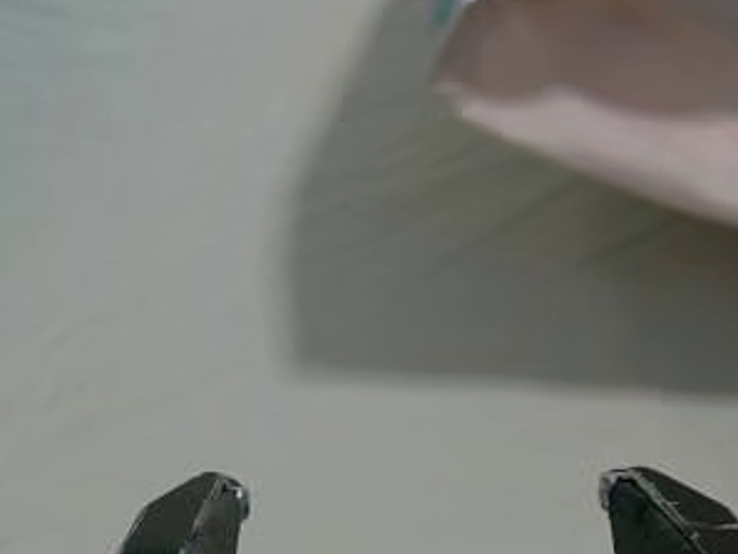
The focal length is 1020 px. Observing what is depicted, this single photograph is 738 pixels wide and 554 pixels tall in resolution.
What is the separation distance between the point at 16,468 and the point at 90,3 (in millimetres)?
286

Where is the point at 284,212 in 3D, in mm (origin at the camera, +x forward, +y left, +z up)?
(354, 29, 22)

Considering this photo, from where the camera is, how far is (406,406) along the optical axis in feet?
0.928

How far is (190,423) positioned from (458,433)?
7.9cm

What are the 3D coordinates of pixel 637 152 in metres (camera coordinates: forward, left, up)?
(0.214, -0.055, 0.025)

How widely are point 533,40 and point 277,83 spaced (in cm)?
21.4

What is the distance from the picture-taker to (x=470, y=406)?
27.9cm

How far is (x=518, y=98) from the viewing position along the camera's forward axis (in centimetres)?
22.0

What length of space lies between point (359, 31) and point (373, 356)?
0.189 m

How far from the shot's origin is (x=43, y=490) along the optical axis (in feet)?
0.928

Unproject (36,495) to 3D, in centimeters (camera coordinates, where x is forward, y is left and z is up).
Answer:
(28.2, 9.5, -6.2)

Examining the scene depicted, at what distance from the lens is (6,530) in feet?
0.900

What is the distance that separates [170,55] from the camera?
451mm

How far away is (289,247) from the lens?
0.340m

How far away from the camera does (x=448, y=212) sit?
0.338 m

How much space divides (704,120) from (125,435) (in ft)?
0.589

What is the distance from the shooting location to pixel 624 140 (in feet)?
0.706
